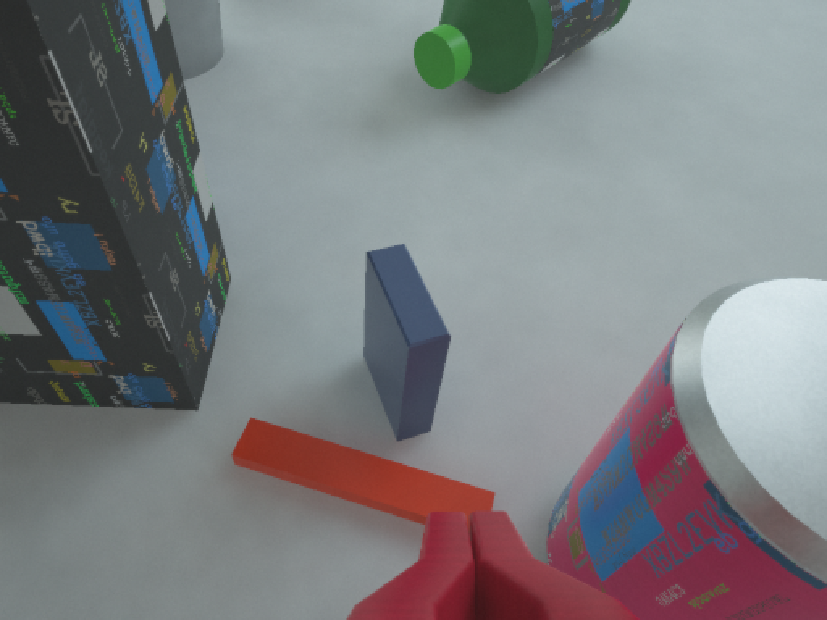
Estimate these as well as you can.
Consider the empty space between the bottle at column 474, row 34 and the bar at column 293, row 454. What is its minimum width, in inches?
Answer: 8.2 in
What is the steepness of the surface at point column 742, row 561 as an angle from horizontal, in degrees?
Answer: 90°
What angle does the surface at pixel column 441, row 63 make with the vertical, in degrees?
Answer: 0°
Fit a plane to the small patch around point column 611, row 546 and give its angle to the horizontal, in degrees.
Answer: 90°
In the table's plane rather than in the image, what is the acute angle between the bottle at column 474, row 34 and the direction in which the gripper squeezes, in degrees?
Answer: 47°
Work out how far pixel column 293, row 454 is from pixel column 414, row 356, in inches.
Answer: 2.5 in
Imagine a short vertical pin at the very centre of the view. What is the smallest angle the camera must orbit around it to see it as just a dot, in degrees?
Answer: 38°
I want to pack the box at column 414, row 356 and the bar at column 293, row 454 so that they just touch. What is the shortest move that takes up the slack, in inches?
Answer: 0.4 in
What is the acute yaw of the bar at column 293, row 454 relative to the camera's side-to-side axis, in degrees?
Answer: 16°
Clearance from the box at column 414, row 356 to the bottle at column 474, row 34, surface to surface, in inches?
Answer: 6.2 in
